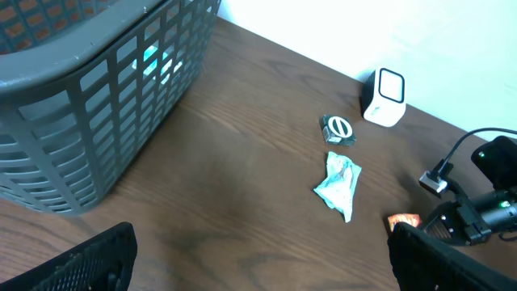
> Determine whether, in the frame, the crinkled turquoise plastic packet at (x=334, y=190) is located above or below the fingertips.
above
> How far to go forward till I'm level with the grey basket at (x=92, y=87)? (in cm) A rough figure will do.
11 centimetres
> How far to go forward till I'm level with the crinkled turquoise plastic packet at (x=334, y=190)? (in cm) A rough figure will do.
30 centimetres
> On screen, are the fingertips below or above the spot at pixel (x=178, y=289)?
above
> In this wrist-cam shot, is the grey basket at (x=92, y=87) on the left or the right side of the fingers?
left
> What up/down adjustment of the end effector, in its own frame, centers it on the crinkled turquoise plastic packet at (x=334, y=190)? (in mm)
down by 190 millimetres
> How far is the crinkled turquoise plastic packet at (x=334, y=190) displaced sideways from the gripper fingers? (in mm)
right by 126 millimetres
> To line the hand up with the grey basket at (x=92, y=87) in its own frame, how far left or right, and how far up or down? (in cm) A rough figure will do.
left by 11 centimetres, up by 3 centimetres
